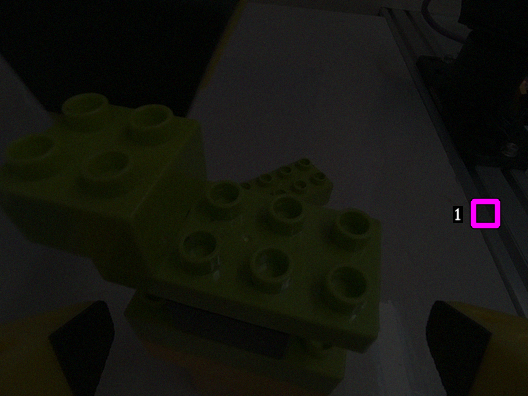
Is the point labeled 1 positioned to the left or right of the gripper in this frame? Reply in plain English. With respect to the fingers, the point labeled 1 is located on the right.
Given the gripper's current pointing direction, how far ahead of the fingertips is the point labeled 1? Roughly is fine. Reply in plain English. Depth-wise, along the approach, the point labeled 1 lies in front of the fingers by 0.14 m.
